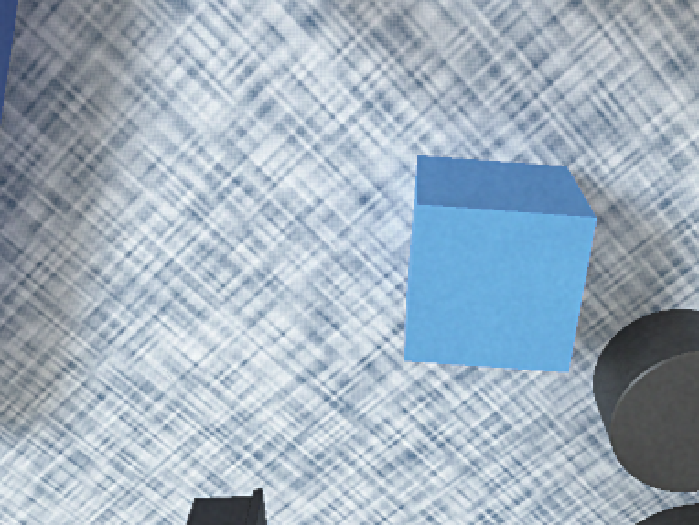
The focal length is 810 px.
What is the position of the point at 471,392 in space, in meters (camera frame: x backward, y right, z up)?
(-0.201, 0.031, -0.033)

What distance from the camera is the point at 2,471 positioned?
22.2 centimetres

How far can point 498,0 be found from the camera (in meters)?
0.17

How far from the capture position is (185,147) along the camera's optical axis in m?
0.18

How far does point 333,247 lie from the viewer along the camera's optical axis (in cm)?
18.9

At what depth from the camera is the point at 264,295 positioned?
195 mm

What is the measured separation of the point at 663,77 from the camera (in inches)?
6.60

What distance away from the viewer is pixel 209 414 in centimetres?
21.0

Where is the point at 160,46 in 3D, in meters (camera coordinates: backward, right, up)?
(-0.174, -0.039, 0.045)

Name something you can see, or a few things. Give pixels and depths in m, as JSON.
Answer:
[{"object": "cylinder", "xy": [685, 401], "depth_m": 0.173}, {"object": "cube", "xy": [496, 264], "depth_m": 0.151}]

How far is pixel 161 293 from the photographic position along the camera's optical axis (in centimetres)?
19.7
